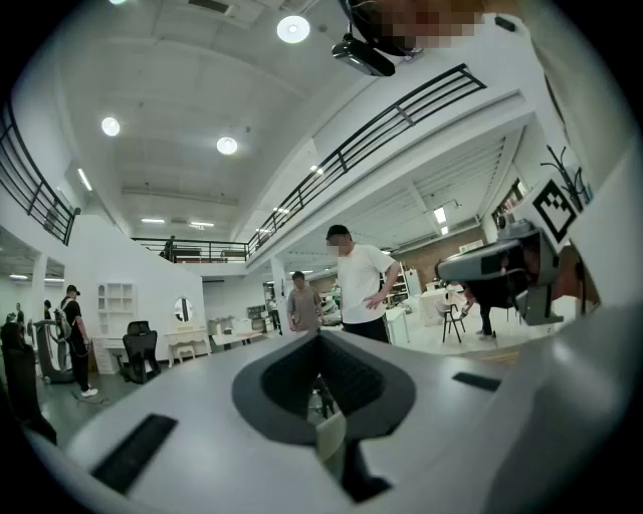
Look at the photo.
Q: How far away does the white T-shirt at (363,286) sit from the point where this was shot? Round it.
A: 1.3 m.
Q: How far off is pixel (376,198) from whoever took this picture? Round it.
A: 2.1 m.
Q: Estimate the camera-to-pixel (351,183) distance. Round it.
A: 2.1 m.
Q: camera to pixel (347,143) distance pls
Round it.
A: 2.4 m.
